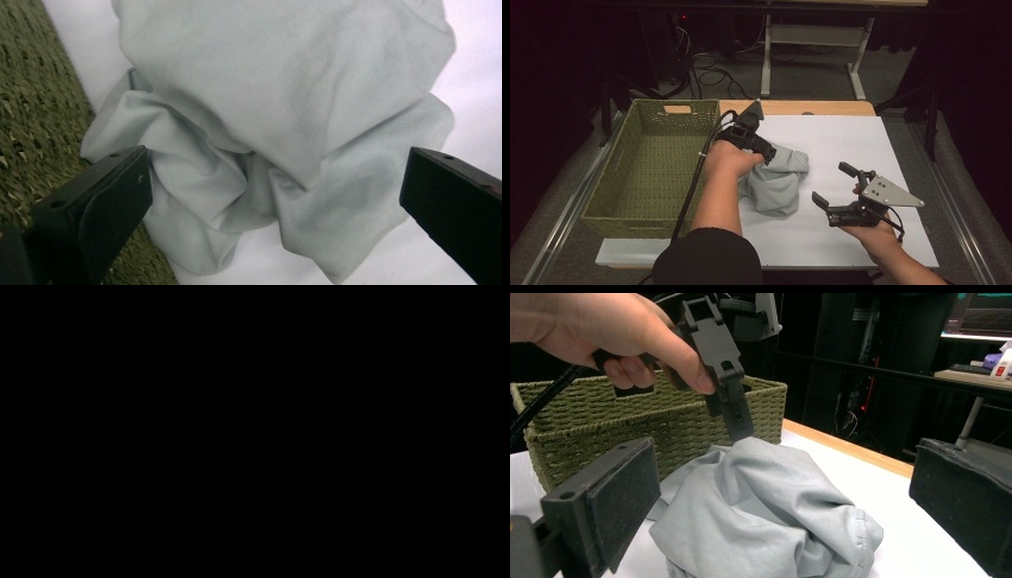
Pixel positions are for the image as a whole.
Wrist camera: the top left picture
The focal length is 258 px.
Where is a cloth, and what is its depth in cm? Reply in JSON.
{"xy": [284, 89], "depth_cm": 12.2}
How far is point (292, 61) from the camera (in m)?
0.12
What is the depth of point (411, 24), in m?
0.15
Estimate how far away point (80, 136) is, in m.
0.17
